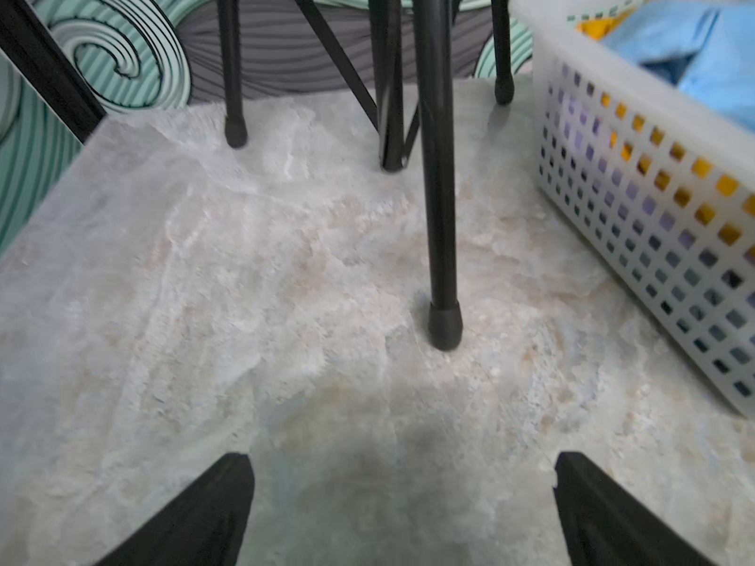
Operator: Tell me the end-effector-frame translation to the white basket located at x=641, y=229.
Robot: Should be 11.7 cm to the right, 4.0 cm up and 8.8 cm forward.
